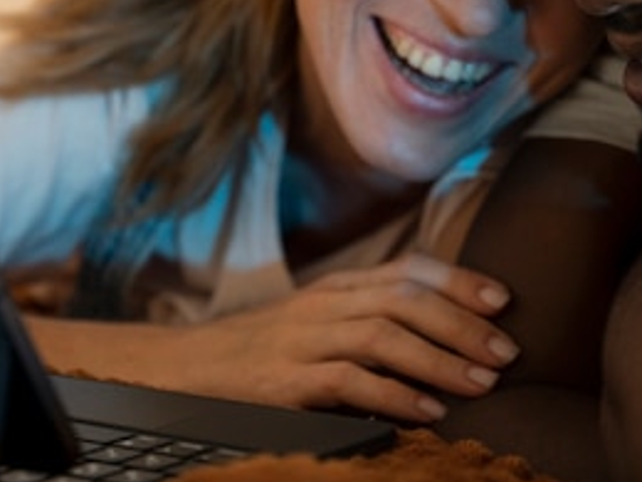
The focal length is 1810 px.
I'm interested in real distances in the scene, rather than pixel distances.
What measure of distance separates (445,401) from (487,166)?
0.33 metres

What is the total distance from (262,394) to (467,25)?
0.33 meters

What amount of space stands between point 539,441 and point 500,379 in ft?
0.31

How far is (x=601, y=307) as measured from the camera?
1.16m

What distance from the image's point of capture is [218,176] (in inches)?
60.8

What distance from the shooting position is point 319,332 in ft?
4.07

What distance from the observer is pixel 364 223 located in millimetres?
1588

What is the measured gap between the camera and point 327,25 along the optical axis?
1.44 m

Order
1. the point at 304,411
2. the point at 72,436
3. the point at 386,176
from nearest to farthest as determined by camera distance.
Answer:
the point at 72,436 → the point at 304,411 → the point at 386,176

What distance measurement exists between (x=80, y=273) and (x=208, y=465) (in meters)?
0.79

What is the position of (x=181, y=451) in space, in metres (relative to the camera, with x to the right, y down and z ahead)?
(-0.07, 0.11, 0.96)

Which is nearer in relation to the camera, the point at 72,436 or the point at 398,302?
the point at 72,436

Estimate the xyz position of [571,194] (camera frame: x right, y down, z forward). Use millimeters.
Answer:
(169, -31, 1216)

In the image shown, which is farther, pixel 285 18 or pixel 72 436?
pixel 285 18

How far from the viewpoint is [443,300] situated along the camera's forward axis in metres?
1.19

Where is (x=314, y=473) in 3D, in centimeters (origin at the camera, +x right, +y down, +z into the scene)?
(0, 10, 82)

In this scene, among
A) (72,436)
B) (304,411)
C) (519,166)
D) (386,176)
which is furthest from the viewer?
(386,176)

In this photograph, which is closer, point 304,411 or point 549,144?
point 304,411

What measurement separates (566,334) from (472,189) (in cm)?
29

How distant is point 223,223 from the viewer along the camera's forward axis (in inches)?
61.4

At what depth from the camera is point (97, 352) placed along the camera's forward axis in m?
1.38

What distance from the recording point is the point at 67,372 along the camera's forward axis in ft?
4.17

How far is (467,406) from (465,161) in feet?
1.18
